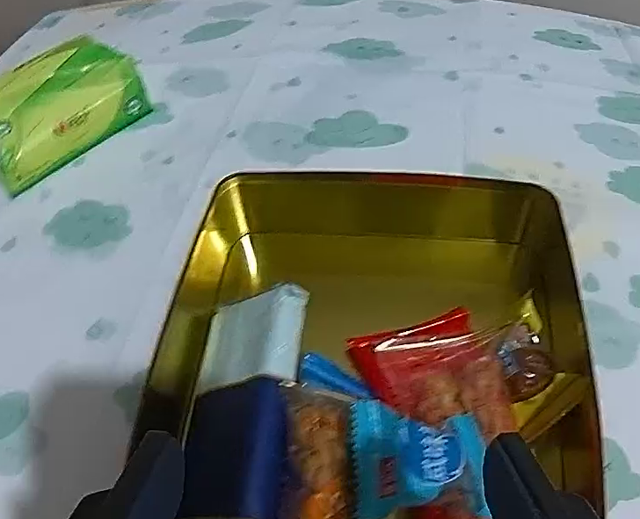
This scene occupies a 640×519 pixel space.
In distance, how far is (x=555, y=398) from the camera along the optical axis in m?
0.207

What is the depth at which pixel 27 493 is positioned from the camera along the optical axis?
221 mm

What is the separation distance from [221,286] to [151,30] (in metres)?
0.377

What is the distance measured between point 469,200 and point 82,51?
12.17 inches

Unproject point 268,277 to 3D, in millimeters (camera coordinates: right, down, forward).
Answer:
(-28, 10, 294)

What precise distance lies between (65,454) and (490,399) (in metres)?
0.202

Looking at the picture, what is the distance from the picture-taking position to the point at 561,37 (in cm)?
45.4

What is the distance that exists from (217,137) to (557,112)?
0.254 meters

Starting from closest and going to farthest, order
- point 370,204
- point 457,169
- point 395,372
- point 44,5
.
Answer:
point 395,372, point 370,204, point 457,169, point 44,5

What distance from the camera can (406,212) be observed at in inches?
10.91

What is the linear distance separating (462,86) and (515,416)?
27.6 cm

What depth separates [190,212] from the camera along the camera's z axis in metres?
0.332

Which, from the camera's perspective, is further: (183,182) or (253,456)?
(183,182)

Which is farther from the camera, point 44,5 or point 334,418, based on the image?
point 44,5

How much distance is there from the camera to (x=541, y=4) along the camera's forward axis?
1.048 meters

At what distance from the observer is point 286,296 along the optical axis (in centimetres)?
23.3

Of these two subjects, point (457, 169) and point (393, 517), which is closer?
point (393, 517)

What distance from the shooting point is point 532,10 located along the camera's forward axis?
494mm

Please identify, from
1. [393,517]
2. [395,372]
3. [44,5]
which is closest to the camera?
[393,517]

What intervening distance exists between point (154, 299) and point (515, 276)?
198 mm

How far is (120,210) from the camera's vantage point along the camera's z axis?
1.119ft

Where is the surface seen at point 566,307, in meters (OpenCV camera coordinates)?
(0.110, 0.020, 0.224)

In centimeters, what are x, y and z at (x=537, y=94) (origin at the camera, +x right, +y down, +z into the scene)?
(16.9, -13.2, 38.9)
